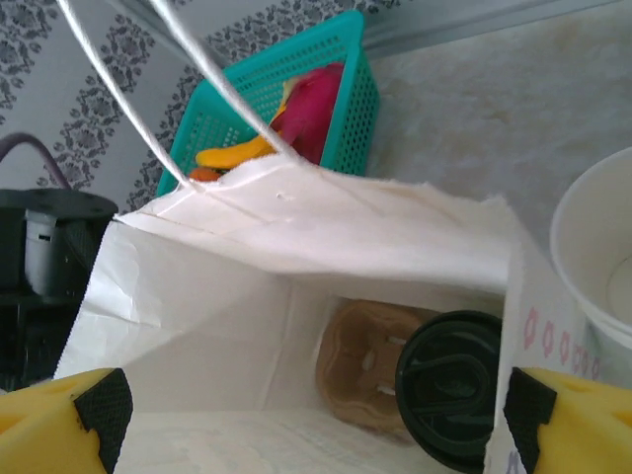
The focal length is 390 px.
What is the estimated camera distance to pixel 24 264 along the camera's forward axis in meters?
0.224

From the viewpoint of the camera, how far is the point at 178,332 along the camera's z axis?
0.257 meters

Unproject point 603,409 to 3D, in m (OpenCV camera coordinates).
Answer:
(0.051, 0.030, 0.069)

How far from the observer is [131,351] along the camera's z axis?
23.4 cm

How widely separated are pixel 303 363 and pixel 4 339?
215 millimetres

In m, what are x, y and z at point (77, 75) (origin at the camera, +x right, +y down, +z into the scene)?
(-0.378, -0.263, 0.609)

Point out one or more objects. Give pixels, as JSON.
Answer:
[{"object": "takeout coffee", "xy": [449, 390]}]

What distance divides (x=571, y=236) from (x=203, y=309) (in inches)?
8.89

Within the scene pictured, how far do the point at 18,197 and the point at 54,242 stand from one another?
0.121ft

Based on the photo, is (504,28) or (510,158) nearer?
(510,158)

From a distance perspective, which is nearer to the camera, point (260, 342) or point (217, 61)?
point (260, 342)

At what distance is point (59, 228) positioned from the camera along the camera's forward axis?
0.720 feet

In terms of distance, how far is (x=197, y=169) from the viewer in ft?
1.945

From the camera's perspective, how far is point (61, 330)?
24.4 cm

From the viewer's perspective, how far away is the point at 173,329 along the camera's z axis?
0.833 feet

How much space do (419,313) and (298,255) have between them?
5.07 inches

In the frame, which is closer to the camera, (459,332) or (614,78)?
(459,332)

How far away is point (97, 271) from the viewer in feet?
0.723
